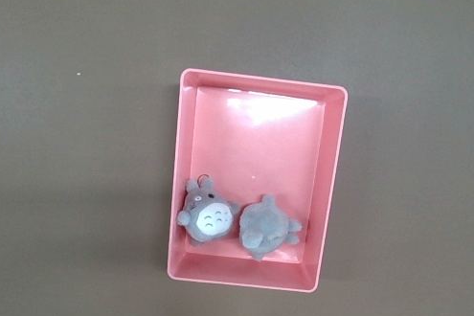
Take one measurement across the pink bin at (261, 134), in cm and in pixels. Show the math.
Actual size ≈ 32.5 cm
Edges: (241, 284), (265, 78)
Size in pixels = √((265 − 241)² + (284 − 78)²) = 207 px
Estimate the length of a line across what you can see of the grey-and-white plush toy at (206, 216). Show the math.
Actual size ≈ 8.9 cm
Edges: (186, 196), (225, 234)
Size in pixels = √((225 − 186)² + (234 − 196)²) = 54 px
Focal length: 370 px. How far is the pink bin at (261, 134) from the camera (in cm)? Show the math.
Distance = focal length × actual size / size in pixels = 370 × 32.5 / 207 = 58.1 cm
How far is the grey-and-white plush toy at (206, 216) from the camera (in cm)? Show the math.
Distance = focal length × actual size / size in pixels = 370 × 8.9 / 54 = 61.0 cm
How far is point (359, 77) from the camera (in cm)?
62.2
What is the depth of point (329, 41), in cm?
60.9
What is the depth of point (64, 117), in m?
0.63
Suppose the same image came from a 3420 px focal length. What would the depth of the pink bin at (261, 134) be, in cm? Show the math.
Distance = focal length × actual size / size in pixels = 3420 × 32.5 / 207 = 537.0 cm
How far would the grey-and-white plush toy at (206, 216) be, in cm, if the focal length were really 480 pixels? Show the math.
Distance = focal length × actual size / size in pixels = 480 × 8.9 / 54 = 79.1 cm
